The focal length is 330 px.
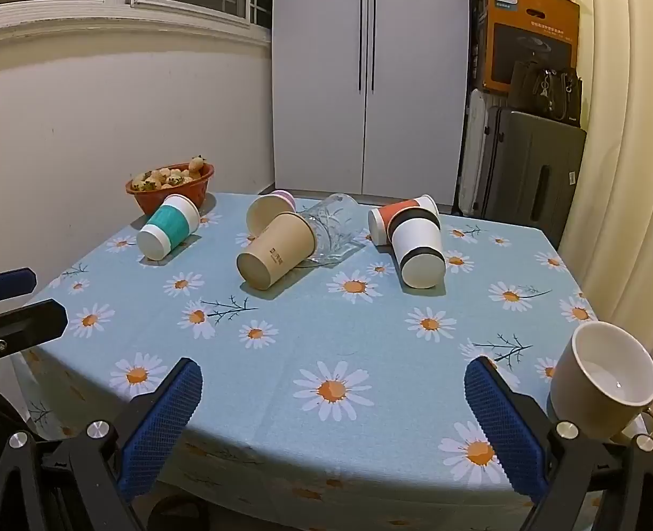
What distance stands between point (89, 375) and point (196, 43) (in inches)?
47.08

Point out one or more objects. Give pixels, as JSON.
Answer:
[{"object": "beige mug", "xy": [604, 388]}]

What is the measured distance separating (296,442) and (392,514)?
0.118m

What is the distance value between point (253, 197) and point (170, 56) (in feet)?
2.297

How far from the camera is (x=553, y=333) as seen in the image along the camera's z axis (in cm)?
30.9

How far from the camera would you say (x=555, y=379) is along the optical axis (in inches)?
8.65

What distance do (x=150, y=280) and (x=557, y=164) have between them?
1.298 m

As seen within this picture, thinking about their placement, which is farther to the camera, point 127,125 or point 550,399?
point 127,125

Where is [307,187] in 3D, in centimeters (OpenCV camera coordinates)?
(-11.0, -44.5, 184.4)

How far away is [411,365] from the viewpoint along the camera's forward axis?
0.286 metres

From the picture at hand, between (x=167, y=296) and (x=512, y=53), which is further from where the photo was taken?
(x=512, y=53)

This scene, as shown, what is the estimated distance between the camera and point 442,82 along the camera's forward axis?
1.368 m

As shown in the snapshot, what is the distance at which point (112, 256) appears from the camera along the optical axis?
0.462 metres

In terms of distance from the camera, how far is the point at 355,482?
199mm

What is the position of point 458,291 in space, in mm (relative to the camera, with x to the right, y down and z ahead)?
(165, 32, 386)

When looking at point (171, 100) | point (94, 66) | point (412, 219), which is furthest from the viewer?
point (171, 100)

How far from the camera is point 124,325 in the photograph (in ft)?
1.066

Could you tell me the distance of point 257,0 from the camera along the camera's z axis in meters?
1.251
